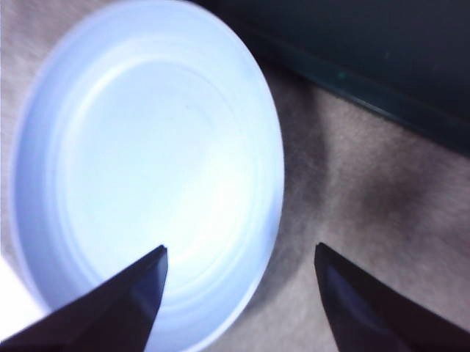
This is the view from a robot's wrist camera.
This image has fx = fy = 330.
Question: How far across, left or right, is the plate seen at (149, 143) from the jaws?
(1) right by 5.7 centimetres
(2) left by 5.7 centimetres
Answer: (2)

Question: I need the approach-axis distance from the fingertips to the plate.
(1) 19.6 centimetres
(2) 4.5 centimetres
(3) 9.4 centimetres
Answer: (3)

